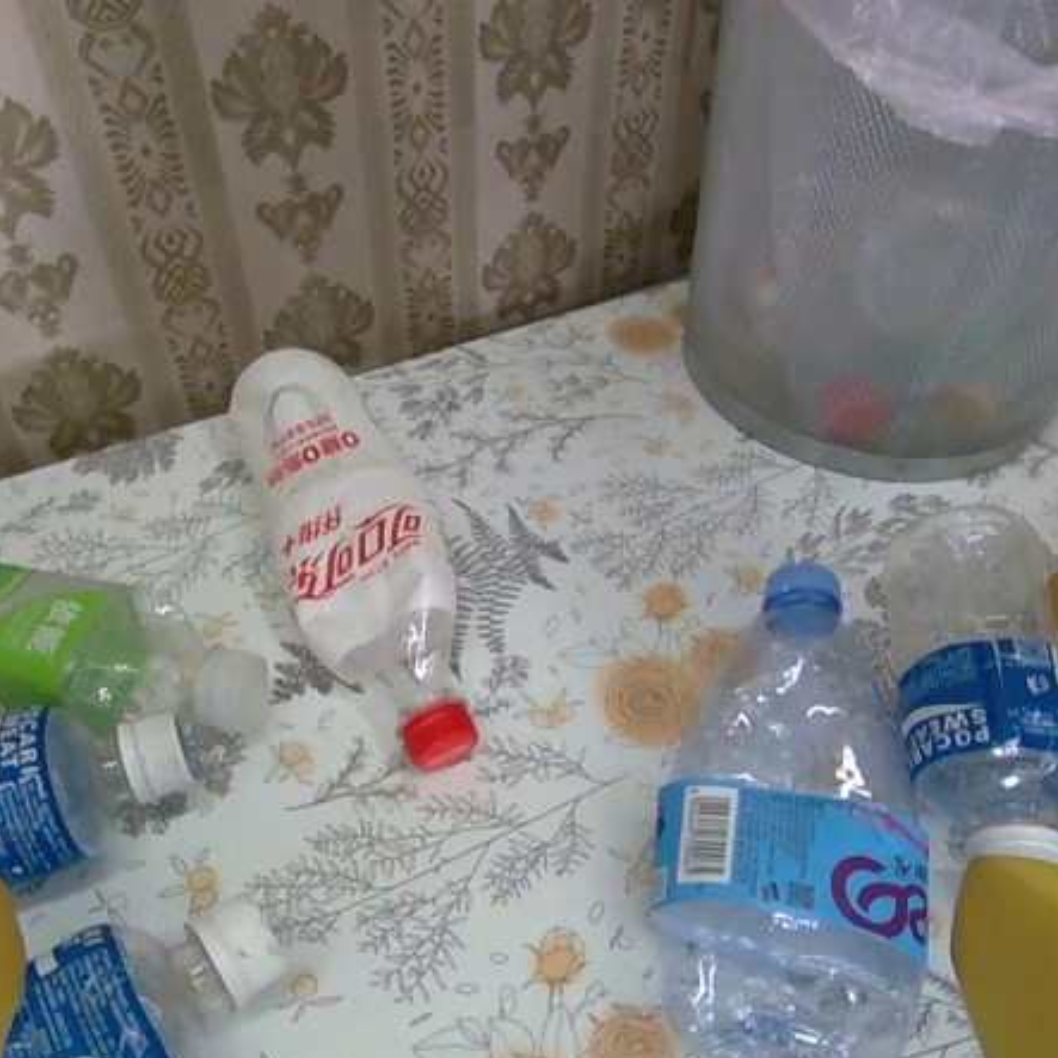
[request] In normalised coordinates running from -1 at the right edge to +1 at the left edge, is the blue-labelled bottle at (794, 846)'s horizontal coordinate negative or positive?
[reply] negative
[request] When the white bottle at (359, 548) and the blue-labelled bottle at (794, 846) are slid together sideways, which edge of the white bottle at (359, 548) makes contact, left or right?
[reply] right
